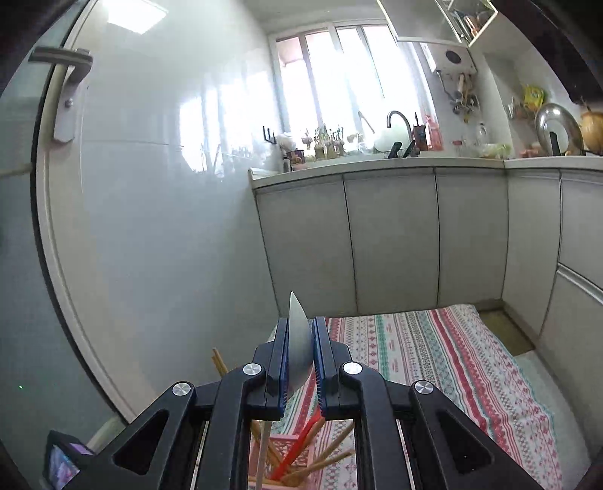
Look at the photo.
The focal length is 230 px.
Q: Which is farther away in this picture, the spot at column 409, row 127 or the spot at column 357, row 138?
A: The spot at column 357, row 138.
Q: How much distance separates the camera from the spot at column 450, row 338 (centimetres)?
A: 46.4cm.
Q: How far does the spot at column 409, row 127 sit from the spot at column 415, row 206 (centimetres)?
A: 62.4cm.
